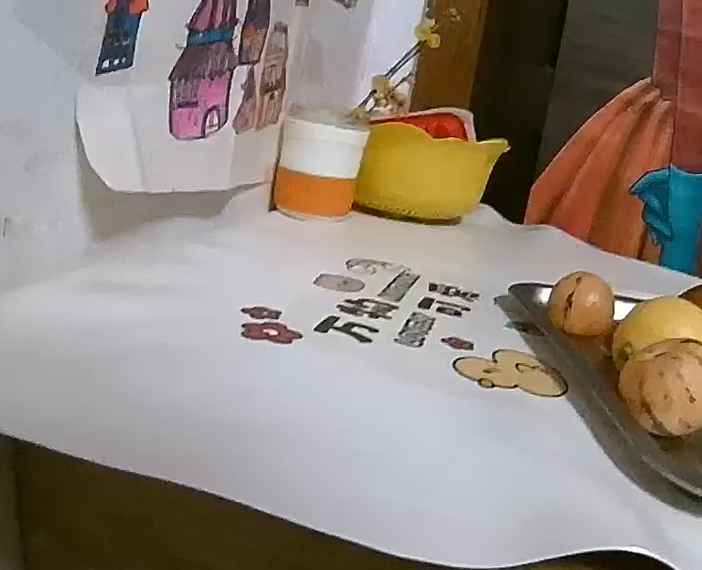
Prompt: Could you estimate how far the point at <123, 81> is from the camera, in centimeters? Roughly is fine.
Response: 41 cm

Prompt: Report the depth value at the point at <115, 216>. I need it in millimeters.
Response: 440 mm

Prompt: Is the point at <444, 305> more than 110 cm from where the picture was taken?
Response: no

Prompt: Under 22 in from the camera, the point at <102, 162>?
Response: yes

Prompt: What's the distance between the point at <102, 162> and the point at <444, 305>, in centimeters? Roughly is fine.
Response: 24 cm

